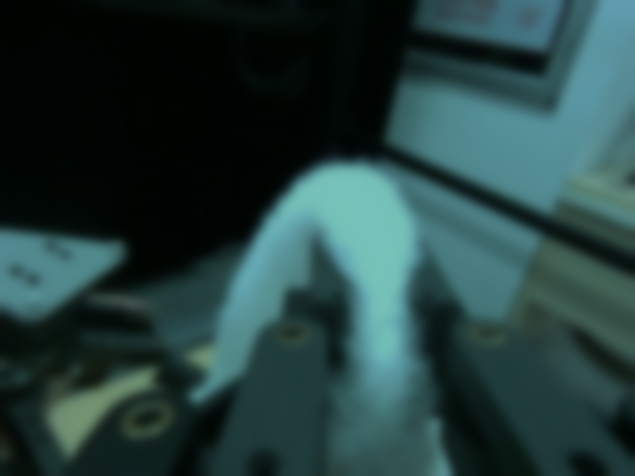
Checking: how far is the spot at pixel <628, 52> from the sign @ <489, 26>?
About 0.38 m.
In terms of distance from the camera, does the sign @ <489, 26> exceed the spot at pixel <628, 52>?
Yes
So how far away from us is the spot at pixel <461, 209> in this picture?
Looks like 1.49 m.
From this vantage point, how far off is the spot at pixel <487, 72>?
I'd say 1.28 m.
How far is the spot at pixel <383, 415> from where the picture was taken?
That's 0.08 m.
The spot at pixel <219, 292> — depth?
Close to 1.80 m.
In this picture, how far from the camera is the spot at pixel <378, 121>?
Depth: 1.32 m.
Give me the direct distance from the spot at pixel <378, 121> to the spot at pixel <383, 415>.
Around 1.31 m, point to point.
